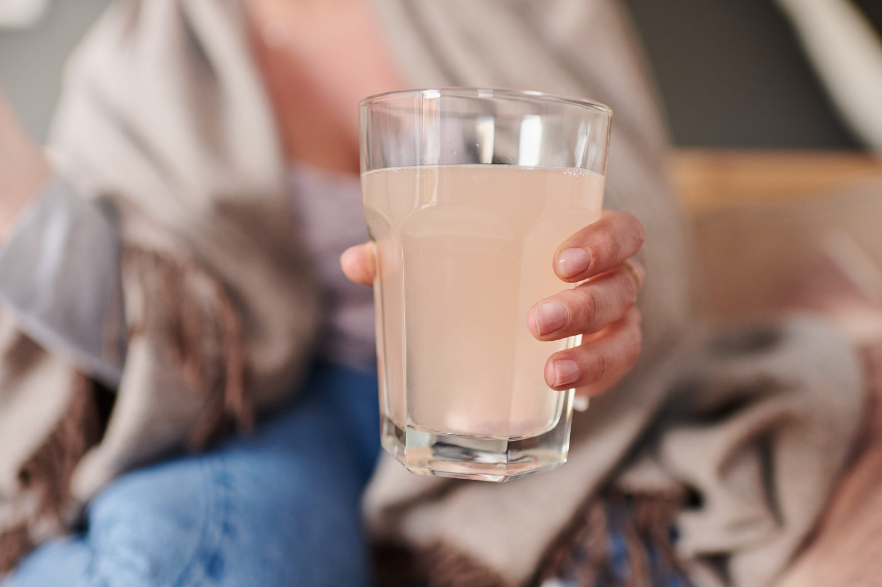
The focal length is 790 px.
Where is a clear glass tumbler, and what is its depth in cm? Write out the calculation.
Pixel: (474, 268)
Edges: (463, 477), (484, 91)
Apparent size = √((484 − 463)² + (477 − 91)²) = 387 px
Real size ≈ 13.6 cm
Depth = focal length × real size ÷ apparent size = 790 × 13.6 ÷ 387 = 27.8 cm
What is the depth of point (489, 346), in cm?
27.8
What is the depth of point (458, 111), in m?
0.260
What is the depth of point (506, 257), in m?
0.272
